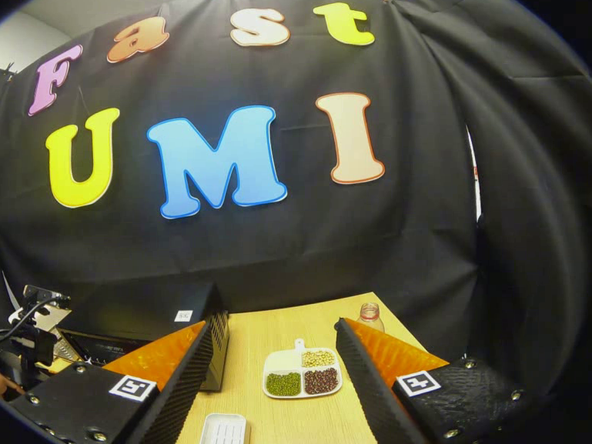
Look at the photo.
What distance is pixel (390, 72) from the camera at (cm)? A rough figure will do. Answer: 66cm
Less than 90cm between the lens and pixel (210, 188)? Write 1 for yes and 0 for no. Answer: 1
Along the viewing direction, how far away is pixel (304, 120) (cm)? A rough figure will do. Answer: 64cm
